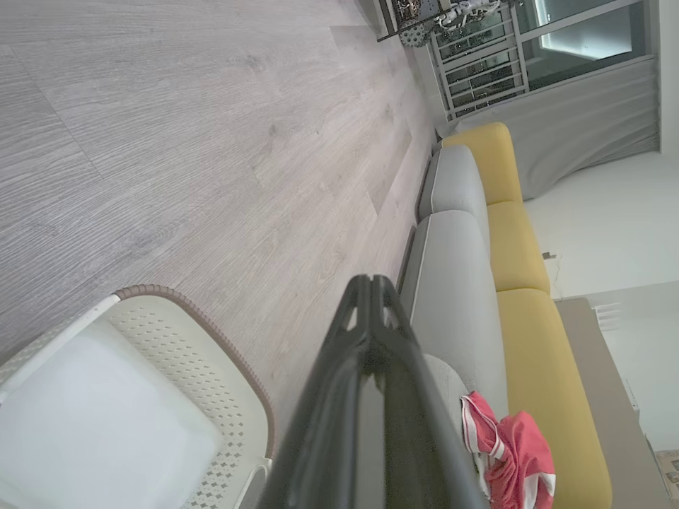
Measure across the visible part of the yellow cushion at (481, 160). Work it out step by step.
True span ≈ 67.6 cm
Opposite edges: (473, 128), (493, 203)
Span in the image = √((493 - 473)² + (203 - 128)²) = 78 px
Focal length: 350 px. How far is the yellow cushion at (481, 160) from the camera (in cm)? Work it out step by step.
Distance from the camera = focal length · true span / span in the image = 350 · 67.6 / 78 = 303.3 cm
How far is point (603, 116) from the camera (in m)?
3.39
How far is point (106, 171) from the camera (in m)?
0.49
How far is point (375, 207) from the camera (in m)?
1.50
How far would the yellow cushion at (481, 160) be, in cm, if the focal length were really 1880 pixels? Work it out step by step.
Distance from the camera = focal length · true span / span in the image = 1880 · 67.6 / 78 = 1629.3 cm
